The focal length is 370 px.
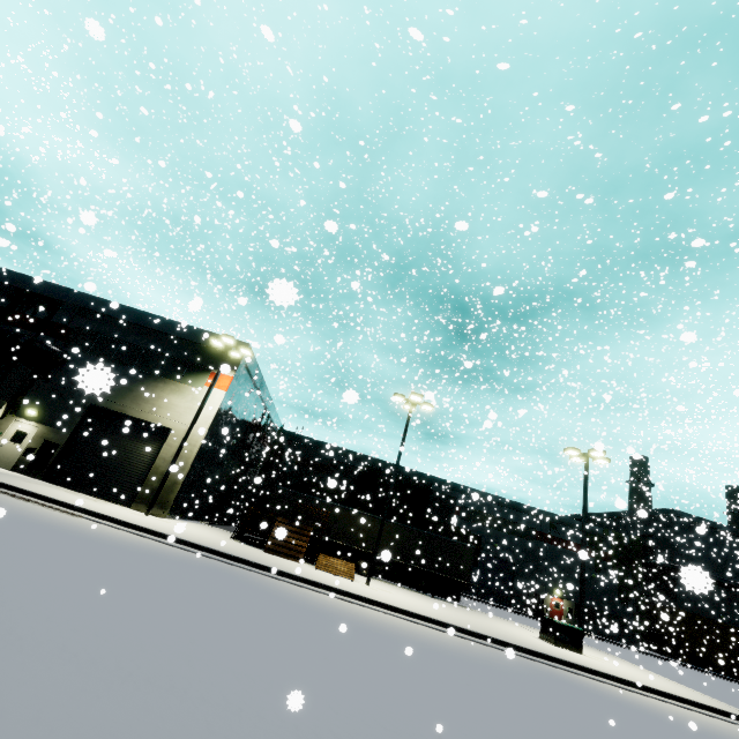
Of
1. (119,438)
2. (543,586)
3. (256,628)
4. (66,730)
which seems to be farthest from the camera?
(543,586)

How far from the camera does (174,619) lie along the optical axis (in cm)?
615

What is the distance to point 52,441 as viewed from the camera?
806 inches

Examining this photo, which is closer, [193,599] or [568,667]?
[193,599]

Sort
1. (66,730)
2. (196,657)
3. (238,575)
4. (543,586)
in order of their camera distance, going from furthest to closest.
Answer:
(543,586)
(238,575)
(196,657)
(66,730)

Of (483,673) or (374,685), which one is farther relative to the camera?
(483,673)

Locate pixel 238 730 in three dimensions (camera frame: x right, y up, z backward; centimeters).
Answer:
(-130, -358, -366)

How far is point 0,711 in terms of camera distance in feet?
9.61

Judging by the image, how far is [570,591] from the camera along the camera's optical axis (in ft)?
133

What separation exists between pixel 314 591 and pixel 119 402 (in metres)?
16.5

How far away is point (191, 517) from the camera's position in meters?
23.7

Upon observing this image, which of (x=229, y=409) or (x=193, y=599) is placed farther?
(x=229, y=409)

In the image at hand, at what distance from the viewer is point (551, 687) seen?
32.3 ft

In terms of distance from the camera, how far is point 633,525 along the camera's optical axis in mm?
50875

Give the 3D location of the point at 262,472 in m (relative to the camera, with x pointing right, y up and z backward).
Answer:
(-11.69, -11.31, -40.44)

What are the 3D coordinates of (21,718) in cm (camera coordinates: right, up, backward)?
(-276, -277, -293)

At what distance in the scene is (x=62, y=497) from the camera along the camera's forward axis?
15.1 metres

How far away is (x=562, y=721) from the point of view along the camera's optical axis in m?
7.26

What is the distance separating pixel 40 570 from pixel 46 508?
862 cm

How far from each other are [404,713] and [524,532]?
43465 millimetres

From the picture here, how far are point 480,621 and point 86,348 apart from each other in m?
27.0

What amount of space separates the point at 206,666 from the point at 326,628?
4512 millimetres

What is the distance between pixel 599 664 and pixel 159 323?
2895 centimetres
